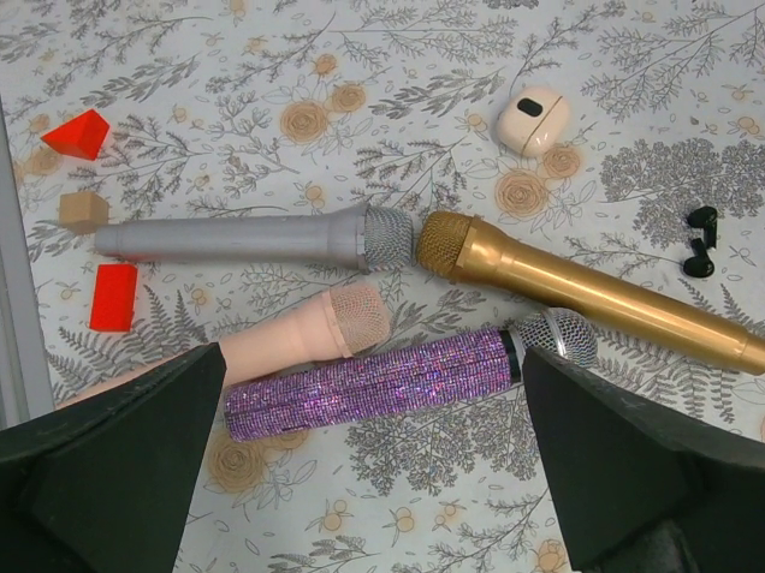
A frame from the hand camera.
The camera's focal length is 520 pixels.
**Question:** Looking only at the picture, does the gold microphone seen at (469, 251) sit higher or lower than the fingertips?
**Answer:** Higher

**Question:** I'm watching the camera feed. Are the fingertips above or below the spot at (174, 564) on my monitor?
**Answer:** Above

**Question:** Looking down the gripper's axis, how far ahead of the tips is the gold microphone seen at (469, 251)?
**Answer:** Approximately 152 millimetres

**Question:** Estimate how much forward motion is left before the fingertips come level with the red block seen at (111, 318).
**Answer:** Approximately 146 millimetres

